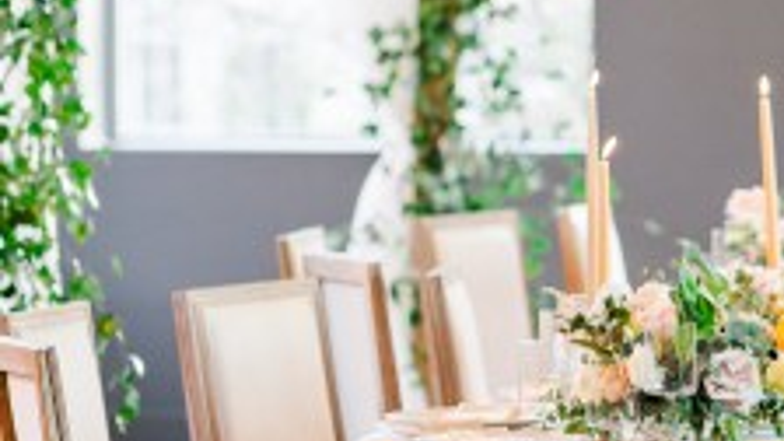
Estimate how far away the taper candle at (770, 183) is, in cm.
858.3
